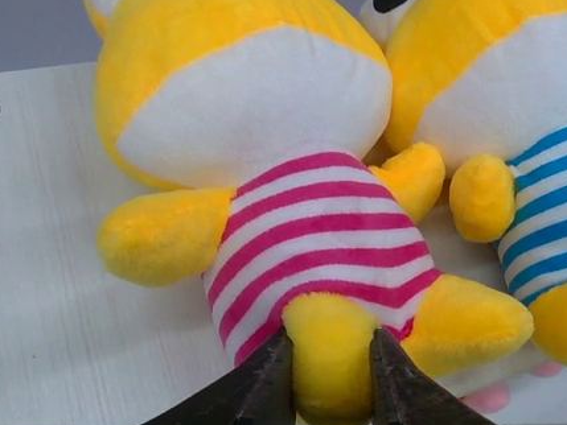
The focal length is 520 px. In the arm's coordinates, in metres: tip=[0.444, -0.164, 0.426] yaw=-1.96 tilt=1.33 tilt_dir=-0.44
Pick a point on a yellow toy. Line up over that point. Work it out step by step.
Yellow toy: at (242, 93)
Where the gripper would land: (333, 334)
Offset right in the picture ≈ -0.033 m
Offset up in the picture ≈ 0.072 m
Picture right, in the arm's axes = (cos(yaw), sin(yaw)) = (cos(-1.96), sin(-1.96)) = (-0.379, -0.925)
Picture up, in the arm's axes = (-sin(yaw), cos(yaw)) = (0.925, -0.379)
Move = offset right × picture right + offset up × picture up = -0.033 × (-0.379, -0.925) + 0.072 × (0.925, -0.379) = (0.079, 0.003) m
Target = tip + move = (0.444, -0.164) + (0.079, 0.003) = (0.523, -0.161) m
Distance to move = √(0.079² + 0.003²) = 0.079 m
Lined up before the move (within 0.02 m)? 0.079 ≥ 0.02, so no
